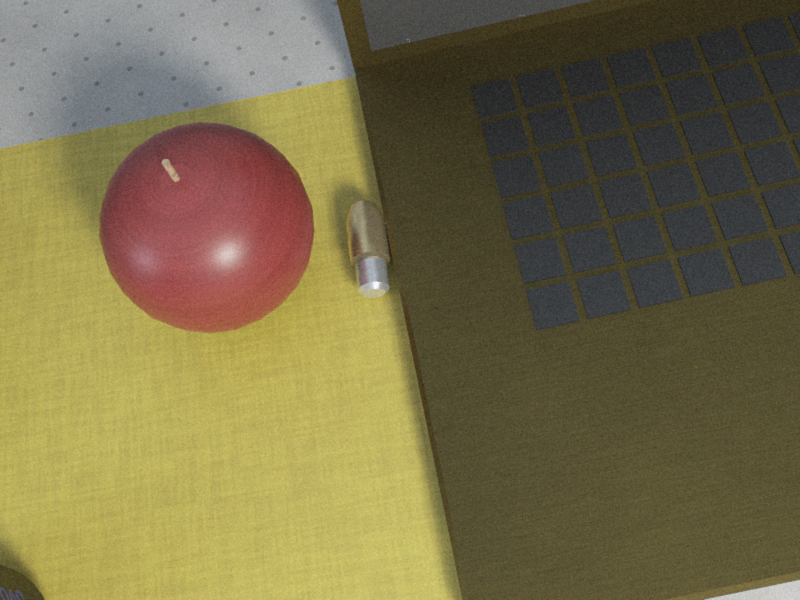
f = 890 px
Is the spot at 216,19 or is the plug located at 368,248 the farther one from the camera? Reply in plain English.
Of the spot at 216,19 and the plug located at 368,248, the camera is farther from the spot at 216,19.
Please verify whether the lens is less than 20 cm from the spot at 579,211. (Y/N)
N
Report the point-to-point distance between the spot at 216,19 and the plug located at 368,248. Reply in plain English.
From the spot at 216,19 to the plug located at 368,248 it is 15 cm.
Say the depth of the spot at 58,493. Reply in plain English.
The spot at 58,493 has a depth from the camera of 33 cm.
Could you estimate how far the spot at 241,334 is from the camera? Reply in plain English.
From where the picture was taken, the spot at 241,334 is about 35 cm away.
